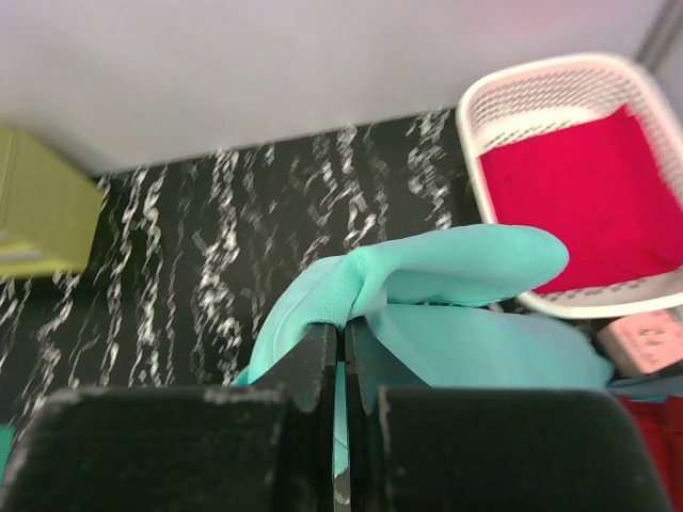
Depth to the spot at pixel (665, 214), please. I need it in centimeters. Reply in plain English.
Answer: I'd say 50.3cm.
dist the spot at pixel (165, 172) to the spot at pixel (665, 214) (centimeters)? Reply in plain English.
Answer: Around 75.0cm, point to point.
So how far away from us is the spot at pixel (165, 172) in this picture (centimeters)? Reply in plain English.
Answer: Its depth is about 73.4cm.
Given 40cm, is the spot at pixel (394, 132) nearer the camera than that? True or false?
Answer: false
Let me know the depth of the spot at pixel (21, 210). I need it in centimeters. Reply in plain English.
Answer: Roughly 57.9cm from the viewpoint.
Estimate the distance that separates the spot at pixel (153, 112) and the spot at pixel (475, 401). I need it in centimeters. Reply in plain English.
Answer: Best guess: 71.3cm.
